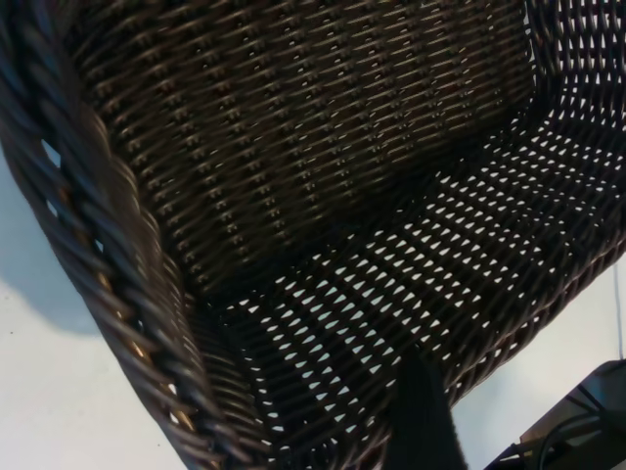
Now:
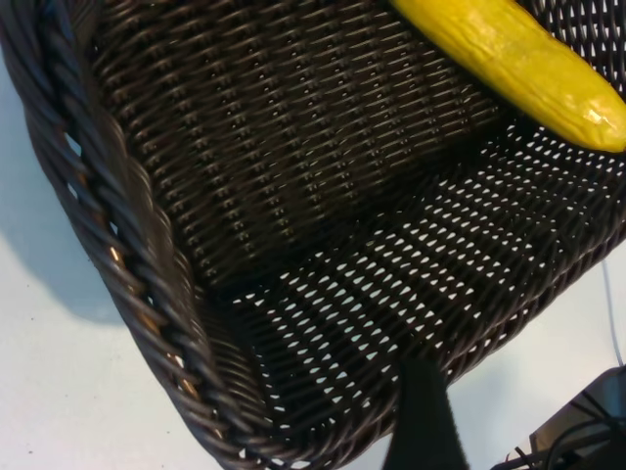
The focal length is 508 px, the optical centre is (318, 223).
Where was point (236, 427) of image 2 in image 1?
[233, 457]
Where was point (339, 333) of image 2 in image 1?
[340, 344]
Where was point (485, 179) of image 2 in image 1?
[489, 176]
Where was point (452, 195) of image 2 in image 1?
[455, 193]
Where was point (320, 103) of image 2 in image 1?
[319, 96]
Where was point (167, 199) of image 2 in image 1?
[155, 201]
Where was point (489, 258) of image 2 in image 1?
[496, 263]
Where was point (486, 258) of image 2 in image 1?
[493, 262]
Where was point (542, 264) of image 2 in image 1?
[552, 269]
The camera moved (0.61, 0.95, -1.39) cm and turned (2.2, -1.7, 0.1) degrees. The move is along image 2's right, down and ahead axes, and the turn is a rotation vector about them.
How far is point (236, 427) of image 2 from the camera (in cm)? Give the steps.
Match in image 1: (233, 457)
Lens distortion: small
Corrected for the turn = (233, 457) rotated by (-2.2, 1.7, -0.1) degrees = (247, 480)
Disparity in y = 480 - 427 = 53 px
Pixels from centre = 480 - 223 = 257 px
Depth = (focal length * move down - pixels from centre * move ahead) / disparity = (508 * 0.95 - 257 * (-1.39)) / 53 = (482.6 - (-357.23)) / 53 = 839.83 / 53 = 15.8 cm
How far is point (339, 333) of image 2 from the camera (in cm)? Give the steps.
Match in image 1: (340, 344)
Lens distortion: small
Corrected for the turn = (340, 344) rotated by (-2.2, 1.7, -0.1) degrees = (356, 365)
Disparity in y = 365 - 333 = 32 px
Pixels from centre = 365 - 223 = 142 px
Depth = (focal length * move down - pixels from centre * move ahead) / disparity = (508 * 0.95 - 142 * (-1.39)) / 32 = (482.6 - (-197.38)) / 32 = 679.98 / 32 = 21.2 cm
